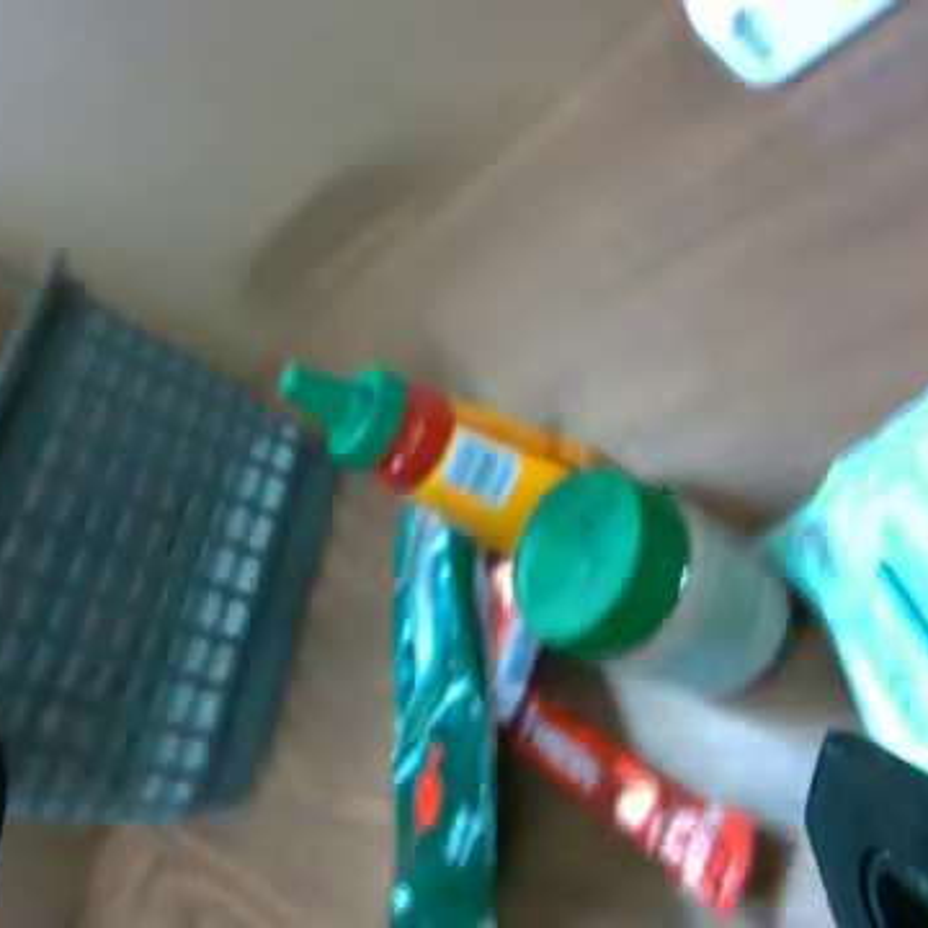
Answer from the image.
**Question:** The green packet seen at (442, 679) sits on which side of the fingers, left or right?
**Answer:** Right

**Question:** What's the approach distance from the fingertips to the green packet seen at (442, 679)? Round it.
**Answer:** 25 cm

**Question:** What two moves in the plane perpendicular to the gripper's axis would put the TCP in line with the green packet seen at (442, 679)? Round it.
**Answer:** Right: 1 cm; down: 19 cm

